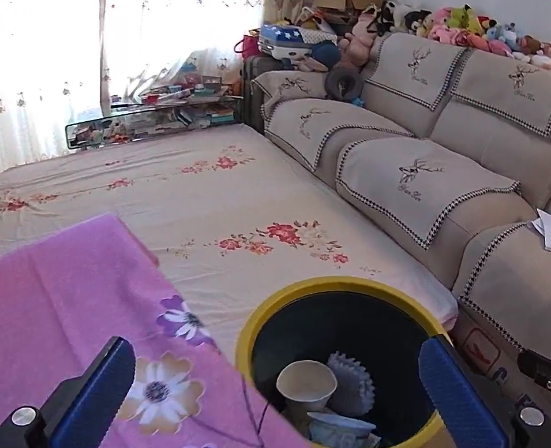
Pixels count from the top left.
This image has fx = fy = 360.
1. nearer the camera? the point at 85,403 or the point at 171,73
The point at 85,403.
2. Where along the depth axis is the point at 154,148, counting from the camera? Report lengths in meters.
2.09 metres.
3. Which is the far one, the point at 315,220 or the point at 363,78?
The point at 363,78.
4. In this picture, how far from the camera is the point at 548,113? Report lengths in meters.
1.13 metres.
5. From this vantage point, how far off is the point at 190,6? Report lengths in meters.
2.26 metres.
